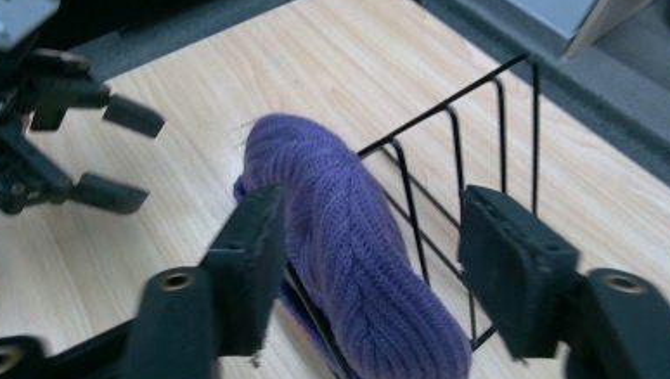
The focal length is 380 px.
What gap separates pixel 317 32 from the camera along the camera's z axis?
46.0cm

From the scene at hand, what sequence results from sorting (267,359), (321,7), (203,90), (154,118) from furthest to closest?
(321,7)
(203,90)
(154,118)
(267,359)

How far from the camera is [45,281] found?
0.31 meters

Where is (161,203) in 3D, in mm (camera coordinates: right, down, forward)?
(-158, 13, 345)

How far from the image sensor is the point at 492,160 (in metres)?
0.36

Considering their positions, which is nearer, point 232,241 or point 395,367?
point 232,241

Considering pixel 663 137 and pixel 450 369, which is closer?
pixel 450 369

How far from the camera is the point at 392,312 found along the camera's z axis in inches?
4.99

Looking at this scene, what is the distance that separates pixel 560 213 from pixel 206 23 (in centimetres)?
142.6

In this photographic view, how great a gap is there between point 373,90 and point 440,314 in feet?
1.04

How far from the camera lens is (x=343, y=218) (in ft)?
0.43

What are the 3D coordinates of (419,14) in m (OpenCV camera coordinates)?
(0.109, -0.224, 0.478)

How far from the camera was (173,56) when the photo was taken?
1.442 feet

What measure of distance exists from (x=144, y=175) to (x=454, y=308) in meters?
0.30

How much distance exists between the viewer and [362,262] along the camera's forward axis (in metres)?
0.12

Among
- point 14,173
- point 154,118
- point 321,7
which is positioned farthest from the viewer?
point 321,7

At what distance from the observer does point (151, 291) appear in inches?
2.52

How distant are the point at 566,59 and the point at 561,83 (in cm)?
12.5

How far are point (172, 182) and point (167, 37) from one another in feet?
4.06

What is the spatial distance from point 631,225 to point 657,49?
140.1cm

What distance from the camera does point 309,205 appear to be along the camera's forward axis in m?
0.14

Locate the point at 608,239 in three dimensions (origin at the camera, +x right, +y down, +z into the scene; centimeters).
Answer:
(23.8, 4.4, 32.2)

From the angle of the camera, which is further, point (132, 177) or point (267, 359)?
point (132, 177)
